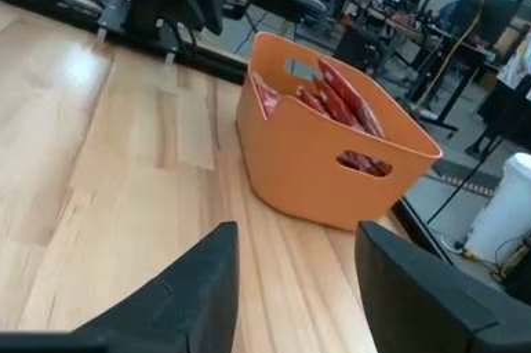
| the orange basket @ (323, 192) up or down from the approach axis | Down. |
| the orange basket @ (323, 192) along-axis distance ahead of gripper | 309 mm. |
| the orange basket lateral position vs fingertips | Right by 51 mm. |
